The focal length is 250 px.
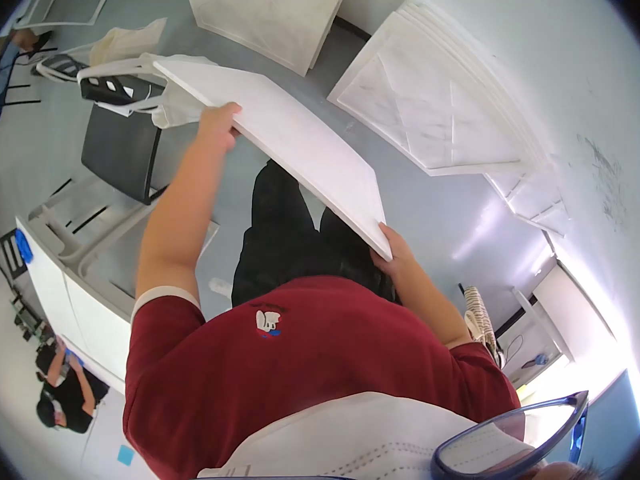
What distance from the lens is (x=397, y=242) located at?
46.0 centimetres

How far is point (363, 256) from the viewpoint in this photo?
0.486 metres

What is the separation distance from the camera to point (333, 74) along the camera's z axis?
2.817 ft

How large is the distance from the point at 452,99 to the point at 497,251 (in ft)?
4.029

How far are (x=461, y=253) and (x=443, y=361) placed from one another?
4.502 feet

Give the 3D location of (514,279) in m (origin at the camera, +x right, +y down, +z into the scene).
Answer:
(1.425, 0.288, 1.362)

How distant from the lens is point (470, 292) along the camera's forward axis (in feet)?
3.943

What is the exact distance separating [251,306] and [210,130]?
0.845 ft

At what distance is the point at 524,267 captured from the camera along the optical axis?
4.368ft

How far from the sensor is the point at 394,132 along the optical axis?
0.884 metres

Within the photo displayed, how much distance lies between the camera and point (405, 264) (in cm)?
43.3

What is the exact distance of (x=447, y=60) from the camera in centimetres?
39.1

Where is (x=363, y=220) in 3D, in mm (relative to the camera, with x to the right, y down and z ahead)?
(78, -34, 439)

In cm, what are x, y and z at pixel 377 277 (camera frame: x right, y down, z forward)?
(11.2, 7.4, 46.8)

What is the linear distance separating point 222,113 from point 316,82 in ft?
2.428

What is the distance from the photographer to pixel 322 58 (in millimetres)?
791
